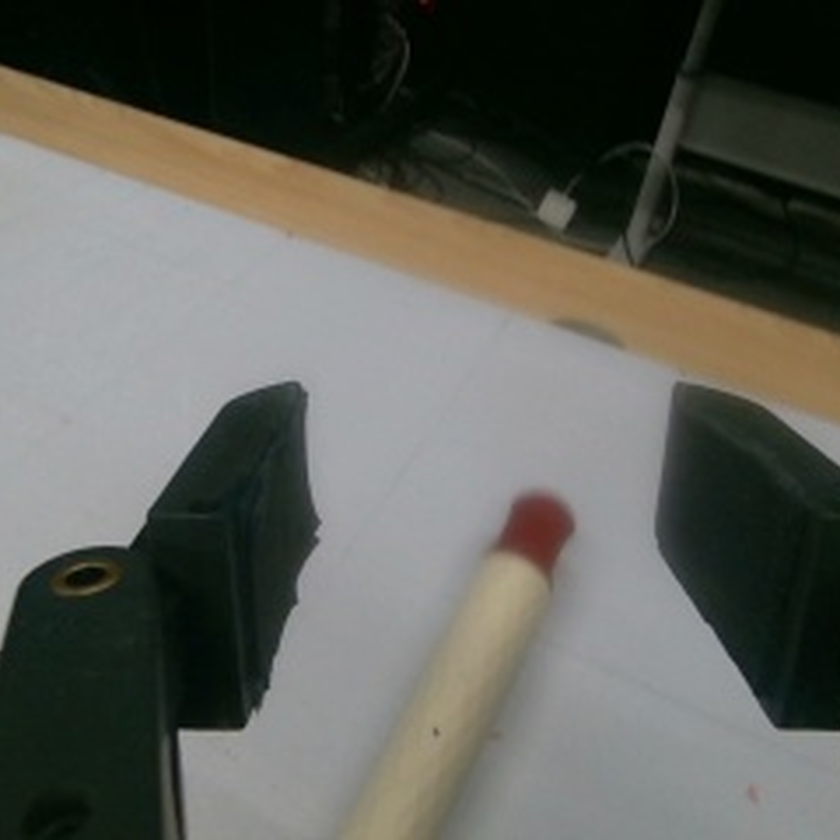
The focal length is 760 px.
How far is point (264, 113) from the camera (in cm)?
146.1
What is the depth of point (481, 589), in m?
0.220
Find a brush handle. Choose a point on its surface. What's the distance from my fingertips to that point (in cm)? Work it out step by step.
Where the fingertips would meet: pixel (485, 464), depth ≈ 11.2 cm
Brush handle: pixel (467, 673), depth ≈ 20.0 cm
Ahead = object depth − fingertip depth = 20.0 − 11.2 = 8.8 cm
Right of the fingertips ≈ 0.2 cm
Down from the fingertips ≈ 6.1 cm
Straight-line distance = √(ahead² + right² + down²) = √(8.8² + 0.2² + 6.1²) = 10.7 cm
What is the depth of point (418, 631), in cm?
23.2
